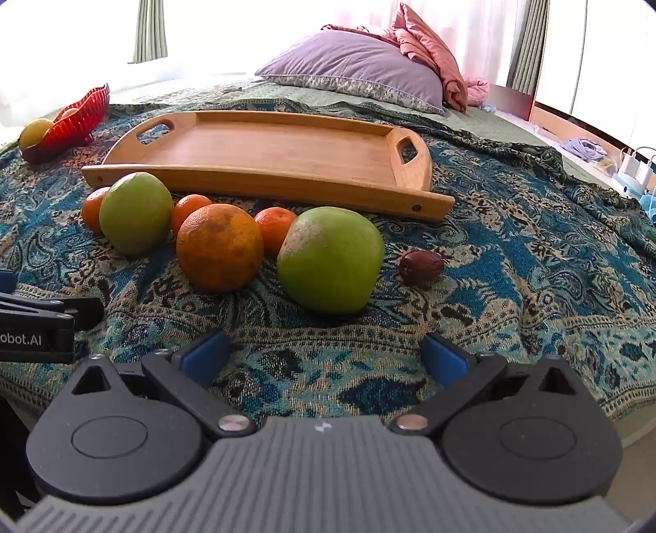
does the wooden tray @ [270, 147] sit further than 50 cm away from the lens
Write "None" for anything that's not in the picture.
=> no
Give a pixel on a brown date, and its distance along the optical axis in cm. Write "None" for anything that's not in the picture.
=> [422, 267], 18.3 cm
Point to a tangerine, then give the depth in cm. Write "None" for anything that's not in the picture.
=> [273, 229], 19.1 cm
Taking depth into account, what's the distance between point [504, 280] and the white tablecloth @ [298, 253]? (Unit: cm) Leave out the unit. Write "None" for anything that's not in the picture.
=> None
Say how far point [113, 96] is from point [262, 291]. (Unit: cm) Leave out the unit.
=> 153.2
